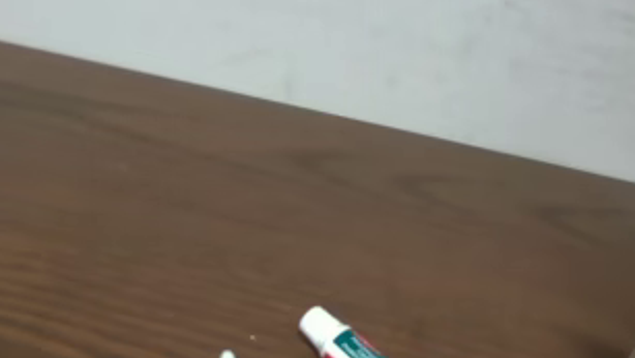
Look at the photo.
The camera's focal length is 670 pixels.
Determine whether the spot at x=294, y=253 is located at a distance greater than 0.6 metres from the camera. No
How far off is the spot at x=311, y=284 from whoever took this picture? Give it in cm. About 39.6 centimetres
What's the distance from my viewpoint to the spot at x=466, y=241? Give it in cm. About 47.1 centimetres
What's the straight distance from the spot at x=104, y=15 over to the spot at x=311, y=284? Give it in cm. About 34.2 centimetres
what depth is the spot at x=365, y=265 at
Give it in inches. About 16.7 inches
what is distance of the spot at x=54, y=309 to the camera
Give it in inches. About 13.4 inches
